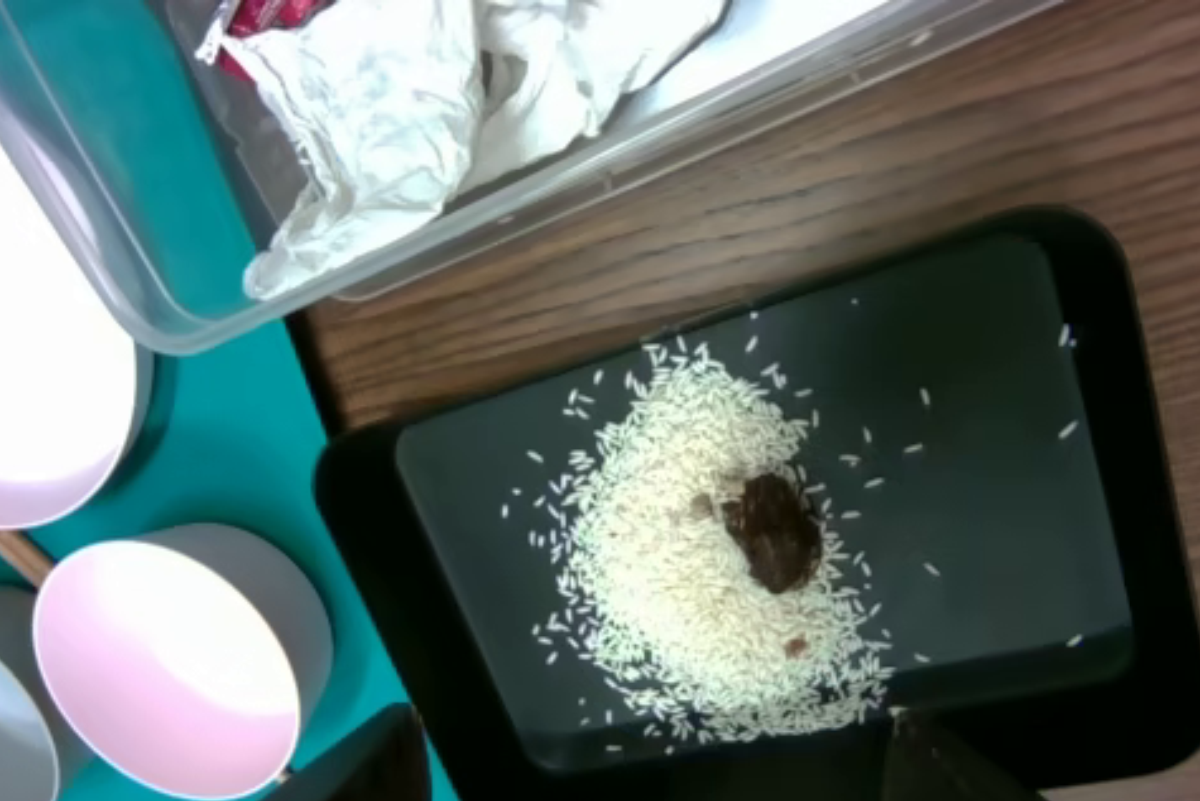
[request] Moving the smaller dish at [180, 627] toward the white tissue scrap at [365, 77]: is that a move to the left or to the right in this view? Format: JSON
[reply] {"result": "right"}
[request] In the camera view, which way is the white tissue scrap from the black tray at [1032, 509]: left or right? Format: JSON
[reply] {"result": "left"}
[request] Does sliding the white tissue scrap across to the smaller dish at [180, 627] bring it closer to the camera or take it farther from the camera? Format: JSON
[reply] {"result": "farther"}
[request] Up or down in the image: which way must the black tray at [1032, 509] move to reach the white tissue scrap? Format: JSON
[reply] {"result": "up"}
